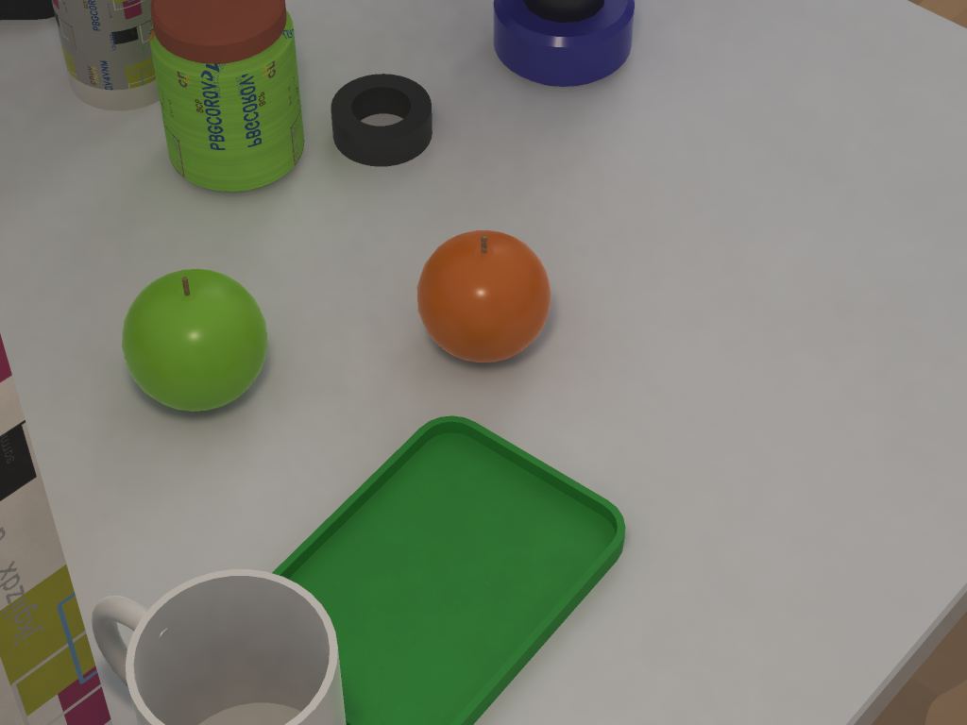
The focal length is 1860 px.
<question>Who's closer to the camera, the roll of tape at pixel (382, 138) or the mug at pixel (226, 652)? Answer in a sentence.</question>
<answer>When the roll of tape at pixel (382, 138) and the mug at pixel (226, 652) are compared by distance to the camera, the closer is the mug.</answer>
<question>Is the roll of tape at pixel (382, 138)'s width bigger than 10 centimetres? (yes/no)</question>
<answer>No</answer>
<question>What's the camera depth reading for the jar at pixel (228, 90)? Answer in a sentence.</question>
<answer>The scene depth at the jar at pixel (228, 90) is 92.5 centimetres.</answer>
